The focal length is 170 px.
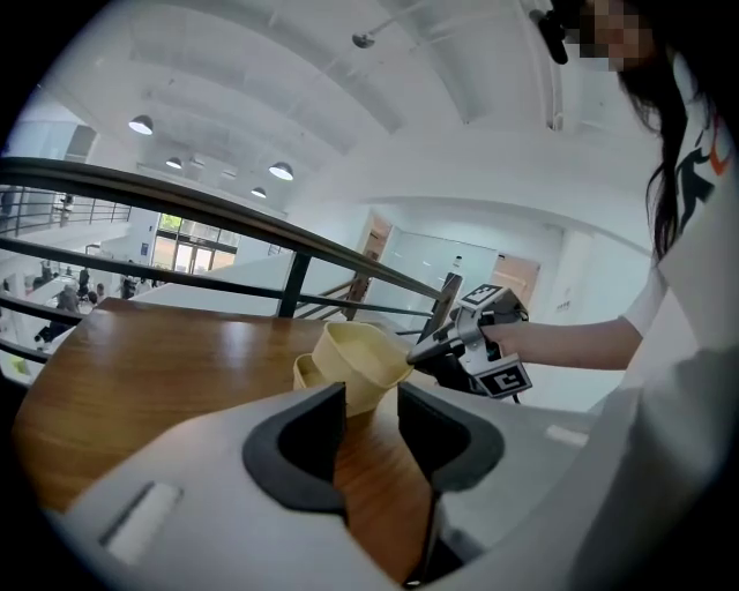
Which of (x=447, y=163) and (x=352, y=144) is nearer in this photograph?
(x=447, y=163)

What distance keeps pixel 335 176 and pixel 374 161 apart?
120.9 cm

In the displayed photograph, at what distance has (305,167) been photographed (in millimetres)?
3948

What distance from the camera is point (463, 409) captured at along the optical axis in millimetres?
66

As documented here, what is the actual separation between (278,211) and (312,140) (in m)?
2.77

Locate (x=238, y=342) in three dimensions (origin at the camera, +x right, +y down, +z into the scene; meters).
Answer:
(-0.284, 0.097, 0.315)

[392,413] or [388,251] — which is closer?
[392,413]

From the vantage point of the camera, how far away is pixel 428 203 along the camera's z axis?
2146 millimetres

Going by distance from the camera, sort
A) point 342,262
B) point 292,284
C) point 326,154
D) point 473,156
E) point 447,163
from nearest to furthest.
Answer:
point 292,284, point 342,262, point 473,156, point 447,163, point 326,154

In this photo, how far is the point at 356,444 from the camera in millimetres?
206

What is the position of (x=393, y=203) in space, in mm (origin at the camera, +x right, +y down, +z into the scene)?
(356, -1503, 2592)

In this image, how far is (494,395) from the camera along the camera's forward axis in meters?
0.16

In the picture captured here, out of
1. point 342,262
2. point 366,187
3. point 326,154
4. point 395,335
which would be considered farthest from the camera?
point 326,154

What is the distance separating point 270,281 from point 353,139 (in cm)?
340.6

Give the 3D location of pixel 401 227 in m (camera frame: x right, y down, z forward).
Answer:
(0.742, -1.700, 4.074)

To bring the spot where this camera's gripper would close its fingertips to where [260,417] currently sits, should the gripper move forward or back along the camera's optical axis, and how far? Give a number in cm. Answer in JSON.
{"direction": "back", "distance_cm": 5.2}

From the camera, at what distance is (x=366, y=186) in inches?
108.57

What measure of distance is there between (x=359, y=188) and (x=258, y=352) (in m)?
3.30

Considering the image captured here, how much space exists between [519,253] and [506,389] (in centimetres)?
363.7

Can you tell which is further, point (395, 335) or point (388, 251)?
point (388, 251)

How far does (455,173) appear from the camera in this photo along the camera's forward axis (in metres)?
1.73

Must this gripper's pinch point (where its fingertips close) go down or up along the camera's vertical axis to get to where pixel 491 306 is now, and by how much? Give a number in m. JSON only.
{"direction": "up", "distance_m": 0.041}

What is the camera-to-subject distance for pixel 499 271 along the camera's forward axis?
13.762ft

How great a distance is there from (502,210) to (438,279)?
2.13 metres

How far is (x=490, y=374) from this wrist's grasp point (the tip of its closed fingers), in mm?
125

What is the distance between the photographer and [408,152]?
2.22m

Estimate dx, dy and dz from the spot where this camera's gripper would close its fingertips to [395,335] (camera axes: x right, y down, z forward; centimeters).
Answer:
(10.4, 12.2, 67.2)
